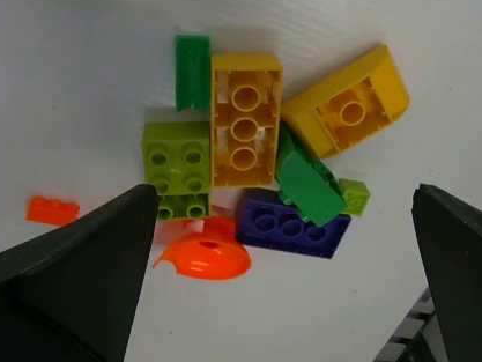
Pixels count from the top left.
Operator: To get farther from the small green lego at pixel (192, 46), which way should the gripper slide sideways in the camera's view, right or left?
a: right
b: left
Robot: a: right
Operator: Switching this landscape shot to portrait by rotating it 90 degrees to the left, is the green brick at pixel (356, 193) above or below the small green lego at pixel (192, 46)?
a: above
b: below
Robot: a: above
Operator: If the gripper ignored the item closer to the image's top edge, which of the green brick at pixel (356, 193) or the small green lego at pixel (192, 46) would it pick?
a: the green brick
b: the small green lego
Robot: a: the green brick
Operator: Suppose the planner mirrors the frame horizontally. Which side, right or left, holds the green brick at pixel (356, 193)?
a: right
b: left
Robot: b: left
